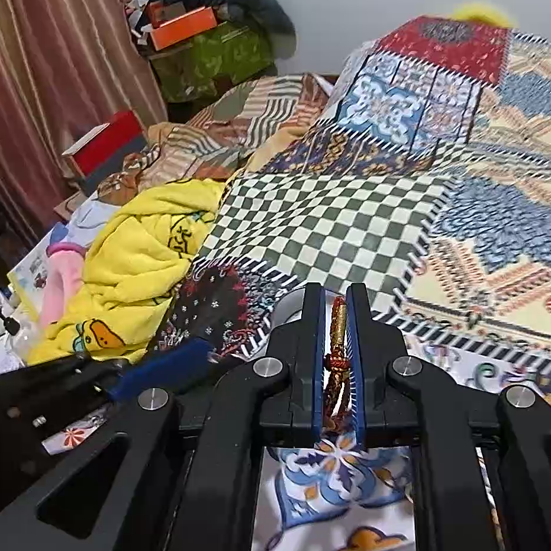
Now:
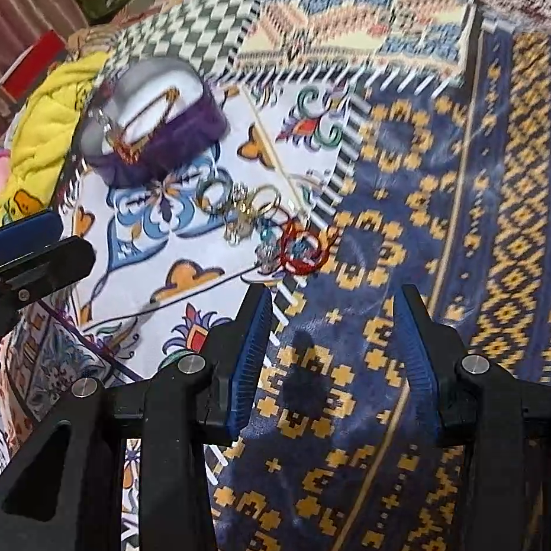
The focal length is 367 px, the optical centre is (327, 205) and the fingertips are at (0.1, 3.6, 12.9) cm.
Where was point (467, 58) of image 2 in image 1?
out of view
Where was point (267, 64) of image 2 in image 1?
[442, 321]
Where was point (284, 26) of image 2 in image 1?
[462, 280]
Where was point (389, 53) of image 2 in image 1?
out of view
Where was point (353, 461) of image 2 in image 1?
out of view
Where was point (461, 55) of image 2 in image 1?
out of view
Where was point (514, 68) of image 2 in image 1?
out of view
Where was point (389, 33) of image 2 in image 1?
out of view
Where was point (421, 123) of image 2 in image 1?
out of view
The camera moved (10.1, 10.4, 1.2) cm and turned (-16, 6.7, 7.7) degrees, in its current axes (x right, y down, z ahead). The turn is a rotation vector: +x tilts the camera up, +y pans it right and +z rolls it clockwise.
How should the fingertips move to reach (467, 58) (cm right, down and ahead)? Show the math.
Match in image 1: out of view, so can't triangulate
Depth ≈ 19.7 cm
Right of the camera ≈ 8.5 cm
Down from the camera ≈ -8.9 cm
From the fingertips = (right, down, depth) - fingertips = (8.5, -8.9, 19.7) - (0.1, 3.6, 12.9) = (8.4, -12.5, 6.8) cm
Between the fingers? no
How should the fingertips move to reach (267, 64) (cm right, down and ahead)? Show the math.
Match in image 1: (442, 321)
Lens distortion: too large to triangulate
Depth ≈ 25.0 cm
Right of the camera ≈ -4.4 cm
Down from the camera ≈ -10.2 cm
From the fingertips = (right, down, depth) - fingertips = (-4.4, -10.2, 25.0) - (0.1, 3.6, 12.9) = (-4.5, -13.8, 12.1) cm
Between the fingers? no
